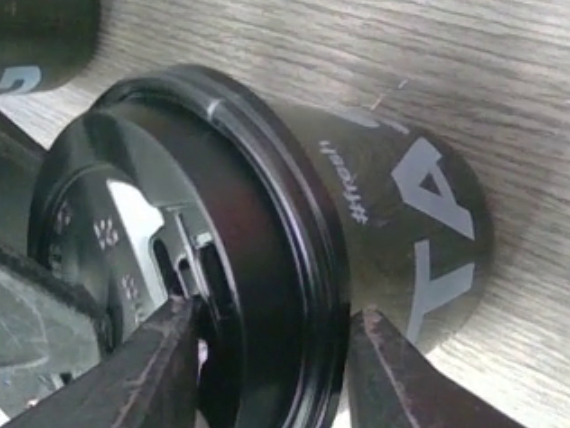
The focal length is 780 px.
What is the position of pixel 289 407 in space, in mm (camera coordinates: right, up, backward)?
(1, -36, -143)

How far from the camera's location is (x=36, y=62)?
31.0cm

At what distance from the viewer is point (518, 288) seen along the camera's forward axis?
0.210m

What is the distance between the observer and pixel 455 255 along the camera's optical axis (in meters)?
0.193

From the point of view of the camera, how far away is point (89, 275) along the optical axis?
16.6cm

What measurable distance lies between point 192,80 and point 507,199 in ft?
0.317

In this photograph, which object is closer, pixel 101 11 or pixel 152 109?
pixel 152 109

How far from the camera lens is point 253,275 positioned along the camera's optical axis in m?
0.136

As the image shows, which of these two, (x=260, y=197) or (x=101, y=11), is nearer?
(x=260, y=197)

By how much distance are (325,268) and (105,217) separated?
0.048m

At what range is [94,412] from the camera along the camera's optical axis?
3.63 inches

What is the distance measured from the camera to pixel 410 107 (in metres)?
0.229

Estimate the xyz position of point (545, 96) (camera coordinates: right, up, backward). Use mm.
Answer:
(67, 30, -200)

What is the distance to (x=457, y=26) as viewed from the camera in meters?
0.216

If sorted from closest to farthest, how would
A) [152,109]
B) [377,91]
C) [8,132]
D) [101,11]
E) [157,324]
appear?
[157,324], [152,109], [8,132], [377,91], [101,11]

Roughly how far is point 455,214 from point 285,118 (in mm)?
54

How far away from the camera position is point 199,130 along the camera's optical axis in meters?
0.151

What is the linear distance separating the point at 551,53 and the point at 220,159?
0.100 metres

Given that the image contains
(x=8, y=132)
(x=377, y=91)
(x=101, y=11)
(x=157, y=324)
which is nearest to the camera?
(x=157, y=324)

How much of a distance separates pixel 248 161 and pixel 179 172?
1.3cm

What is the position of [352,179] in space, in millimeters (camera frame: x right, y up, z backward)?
(15, 7, -169)

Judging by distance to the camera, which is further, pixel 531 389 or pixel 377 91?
pixel 377 91

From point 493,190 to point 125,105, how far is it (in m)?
0.106
